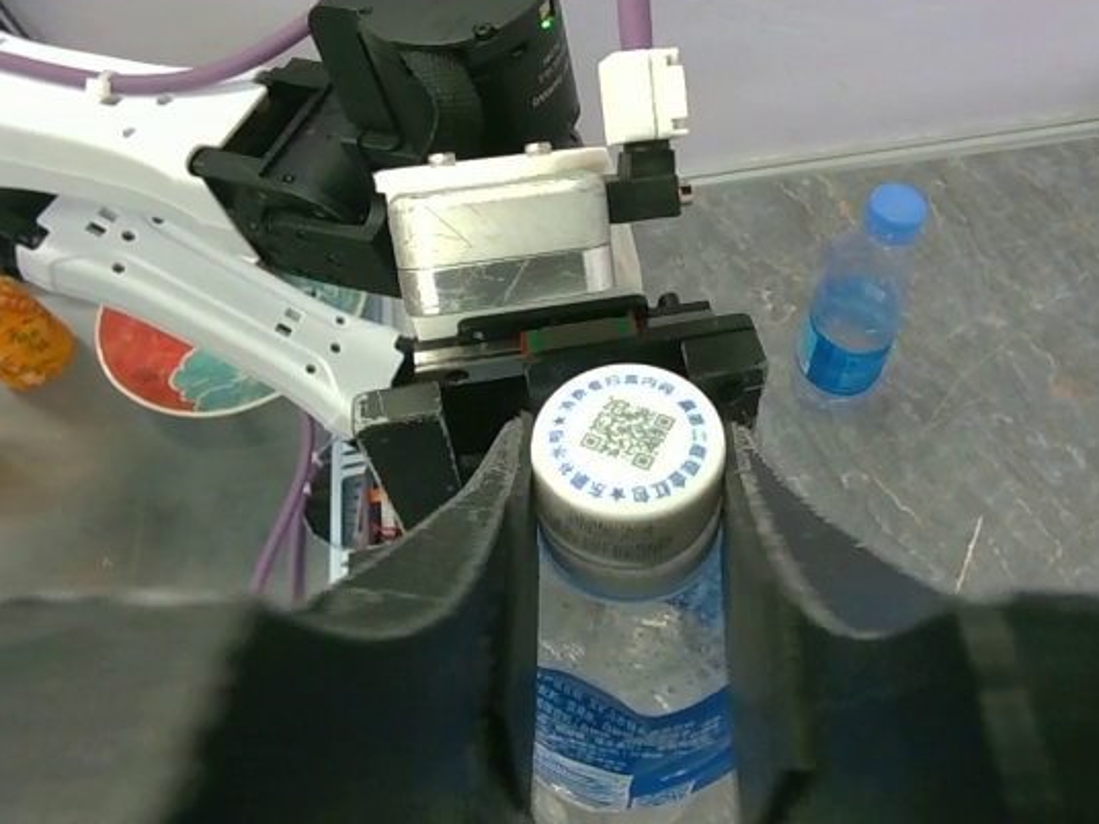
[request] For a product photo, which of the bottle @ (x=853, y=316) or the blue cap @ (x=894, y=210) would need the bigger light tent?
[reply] the bottle
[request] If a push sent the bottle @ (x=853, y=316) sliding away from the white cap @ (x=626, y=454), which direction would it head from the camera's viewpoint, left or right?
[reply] right
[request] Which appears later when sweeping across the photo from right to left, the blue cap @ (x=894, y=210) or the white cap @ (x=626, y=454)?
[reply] the white cap
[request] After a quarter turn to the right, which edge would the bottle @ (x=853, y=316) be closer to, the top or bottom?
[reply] bottom
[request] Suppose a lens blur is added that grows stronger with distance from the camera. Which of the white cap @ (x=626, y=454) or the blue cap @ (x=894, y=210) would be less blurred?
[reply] the white cap
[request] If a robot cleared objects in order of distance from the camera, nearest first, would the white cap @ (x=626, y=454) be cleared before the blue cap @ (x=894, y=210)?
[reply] yes
